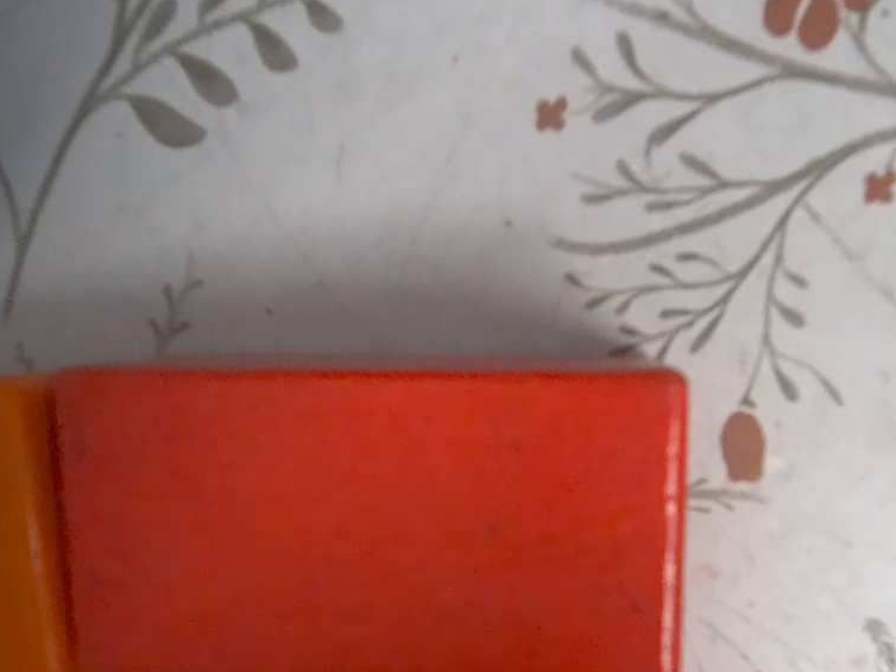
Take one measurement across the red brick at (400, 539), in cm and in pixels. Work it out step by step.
Actual span ≈ 5.9 cm
Endpoints: (61, 538), (684, 541)
Span in the image = √((684 - 61)² + (541 - 538)²) = 623 px
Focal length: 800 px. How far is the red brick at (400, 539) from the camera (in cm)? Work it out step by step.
Depth = focal length × actual span / span in the image = 800 × 5.9 / 623 = 7.6 cm
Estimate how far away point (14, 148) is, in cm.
10.0
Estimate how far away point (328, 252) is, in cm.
10.0
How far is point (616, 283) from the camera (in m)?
0.10
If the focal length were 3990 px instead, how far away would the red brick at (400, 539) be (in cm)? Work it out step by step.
Depth = focal length × actual span / span in the image = 3990 × 5.9 / 623 = 37.8 cm
